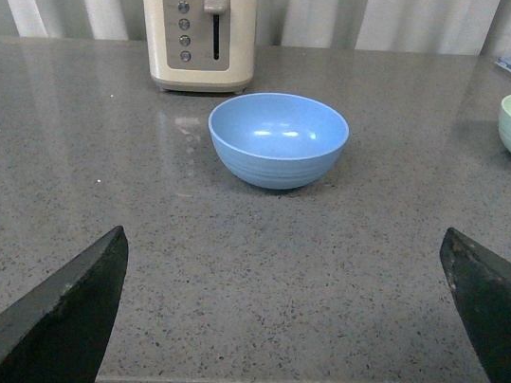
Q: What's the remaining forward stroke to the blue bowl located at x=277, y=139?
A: approximately 301 millimetres
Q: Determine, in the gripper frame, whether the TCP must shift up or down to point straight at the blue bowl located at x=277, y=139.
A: down
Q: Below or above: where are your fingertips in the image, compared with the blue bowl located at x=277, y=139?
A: below
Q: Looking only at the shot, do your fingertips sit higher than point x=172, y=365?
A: yes
